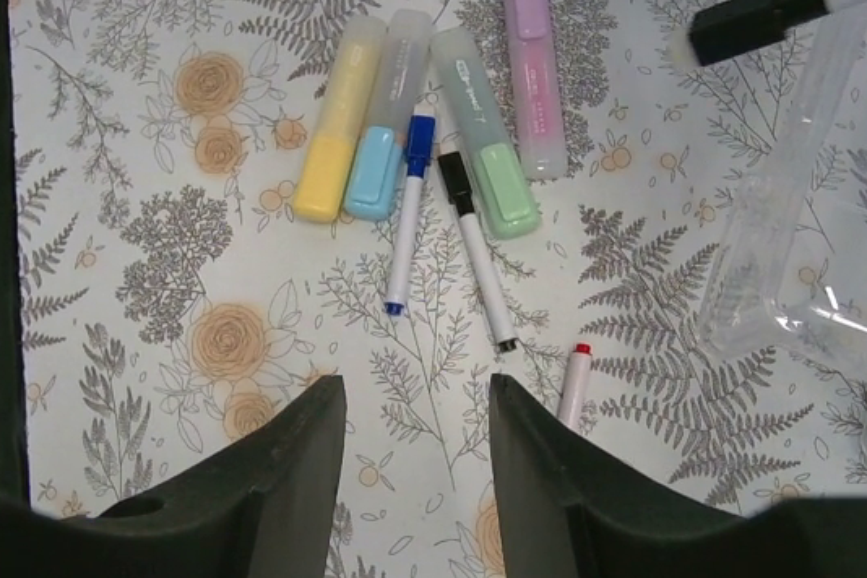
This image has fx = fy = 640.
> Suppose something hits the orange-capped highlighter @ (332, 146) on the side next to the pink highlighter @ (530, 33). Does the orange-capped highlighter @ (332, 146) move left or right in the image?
left
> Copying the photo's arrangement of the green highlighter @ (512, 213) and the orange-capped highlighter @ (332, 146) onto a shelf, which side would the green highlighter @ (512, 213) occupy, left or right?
right
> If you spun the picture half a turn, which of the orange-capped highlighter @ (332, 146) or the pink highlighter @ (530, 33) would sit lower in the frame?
the pink highlighter
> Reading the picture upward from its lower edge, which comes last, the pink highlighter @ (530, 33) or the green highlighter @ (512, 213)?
the pink highlighter
